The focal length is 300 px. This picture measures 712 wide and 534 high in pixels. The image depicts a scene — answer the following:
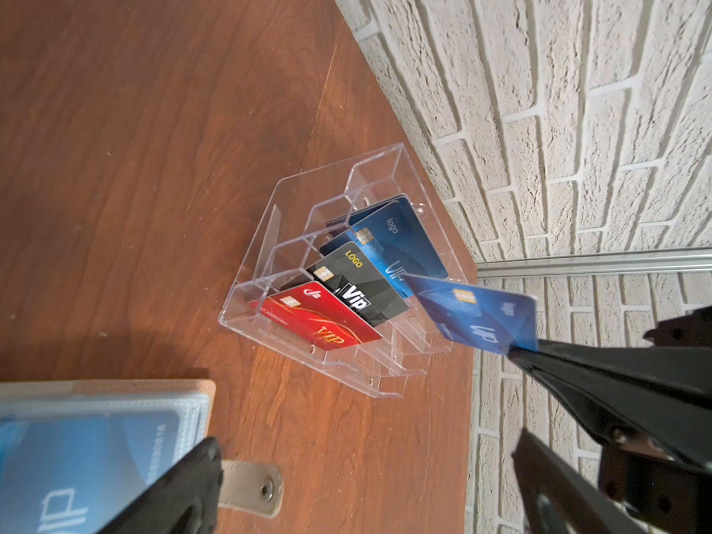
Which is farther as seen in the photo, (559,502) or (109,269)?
(109,269)

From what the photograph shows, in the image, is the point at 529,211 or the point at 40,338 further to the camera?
the point at 529,211

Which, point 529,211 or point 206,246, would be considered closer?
point 206,246

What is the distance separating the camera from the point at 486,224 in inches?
24.49

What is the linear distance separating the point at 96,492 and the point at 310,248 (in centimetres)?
12.8

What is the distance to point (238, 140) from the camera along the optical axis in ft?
0.646

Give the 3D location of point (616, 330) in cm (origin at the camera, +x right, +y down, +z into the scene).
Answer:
(54.8, 12.5, 59.8)

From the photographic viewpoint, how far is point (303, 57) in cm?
25.4

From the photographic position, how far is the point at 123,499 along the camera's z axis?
0.120 meters

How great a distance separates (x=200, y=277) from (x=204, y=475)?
10.9 cm

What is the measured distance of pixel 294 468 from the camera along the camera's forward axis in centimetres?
21.9

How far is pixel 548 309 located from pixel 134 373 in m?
0.772

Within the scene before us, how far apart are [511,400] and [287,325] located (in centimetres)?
63.5

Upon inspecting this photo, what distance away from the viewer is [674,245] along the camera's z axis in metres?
0.561

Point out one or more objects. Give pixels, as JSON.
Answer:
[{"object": "held card", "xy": [476, 314]}]

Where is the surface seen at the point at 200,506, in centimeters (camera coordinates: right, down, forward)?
(-4.2, 6.2, 8.3)

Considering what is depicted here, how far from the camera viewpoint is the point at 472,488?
61.7 cm

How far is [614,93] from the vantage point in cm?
34.2
